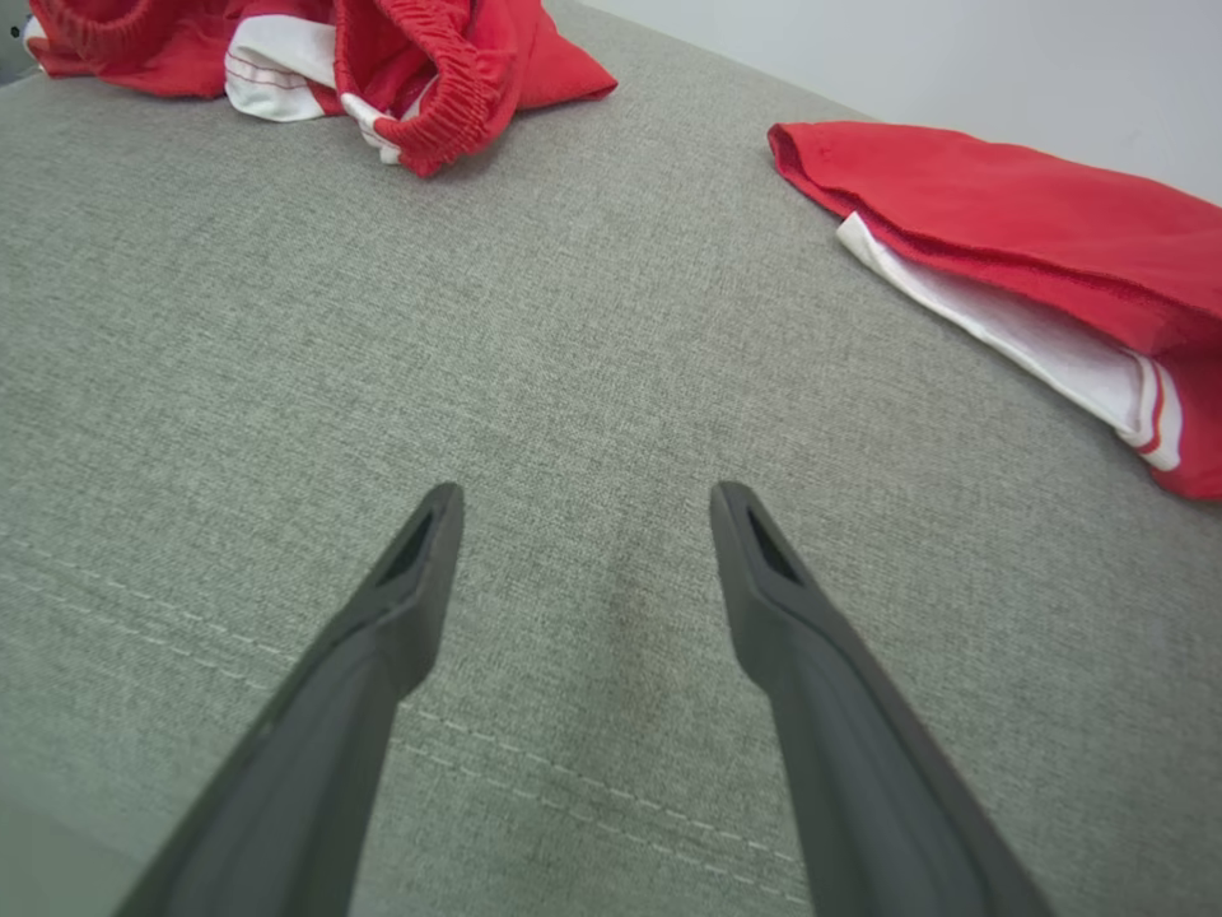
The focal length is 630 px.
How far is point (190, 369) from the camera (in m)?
0.15
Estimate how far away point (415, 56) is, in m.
0.20
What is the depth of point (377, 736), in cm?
7.3
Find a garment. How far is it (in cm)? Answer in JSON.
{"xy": [429, 106], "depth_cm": 17.5}
